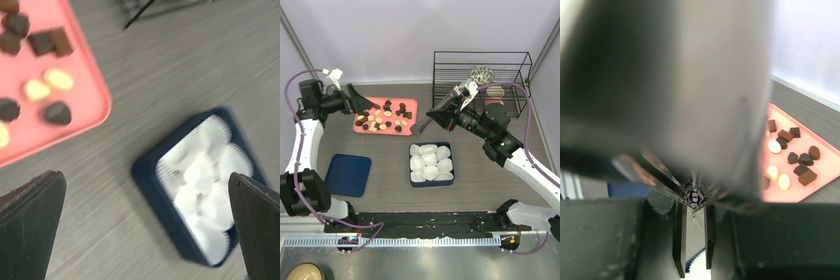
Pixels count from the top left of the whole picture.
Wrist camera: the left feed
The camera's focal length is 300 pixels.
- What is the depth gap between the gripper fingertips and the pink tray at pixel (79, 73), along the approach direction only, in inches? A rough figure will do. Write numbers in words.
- nine inches
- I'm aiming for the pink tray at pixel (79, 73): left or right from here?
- left
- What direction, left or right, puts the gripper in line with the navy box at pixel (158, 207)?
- right
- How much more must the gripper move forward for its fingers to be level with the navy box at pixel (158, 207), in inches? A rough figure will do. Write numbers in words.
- four inches
